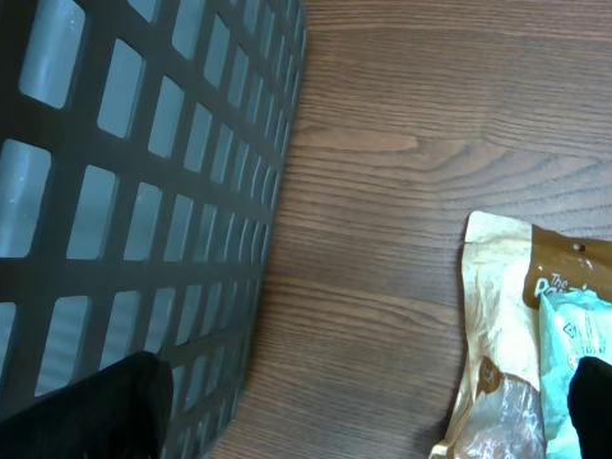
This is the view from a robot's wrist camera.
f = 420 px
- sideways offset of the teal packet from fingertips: 0.14 m to the right
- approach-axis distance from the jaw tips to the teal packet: 0.13 m
